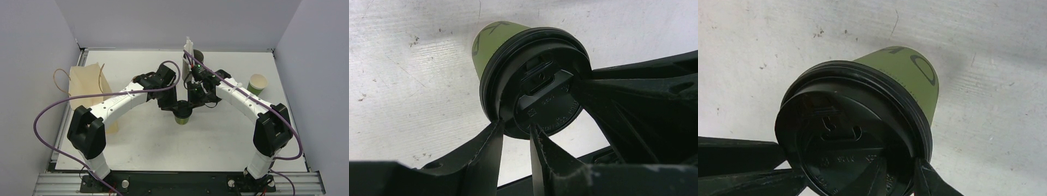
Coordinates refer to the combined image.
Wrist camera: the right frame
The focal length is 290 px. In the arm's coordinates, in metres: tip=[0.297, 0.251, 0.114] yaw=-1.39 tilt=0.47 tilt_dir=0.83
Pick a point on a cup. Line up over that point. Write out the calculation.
Cup: at (910, 71)
Spot straight below the gripper: (899, 164)
Error right in the picture ≈ -0.008 m (as if seen from straight overhead; perspective puts the point's pixel right of the landing spot)
Error up in the picture ≈ 0.034 m
Picture right, in the arm's axes = (cos(yaw), sin(yaw)) = (cos(-1.39), sin(-1.39)) = (0.180, -0.984)
Picture up, in the arm's axes = (-sin(yaw), cos(yaw)) = (0.984, 0.180)
Move = error right × picture right + error up × picture up = -0.008 × (0.180, -0.984) + 0.034 × (0.984, 0.180) = (0.032, 0.014) m
Target = tip + move = (0.297, 0.251) + (0.032, 0.014) = (0.329, 0.265) m
Length of the move = √(0.032² + 0.014²) = 0.035 m
Already lined up (within 0.02 m)? 0.035 ≥ 0.02, so no
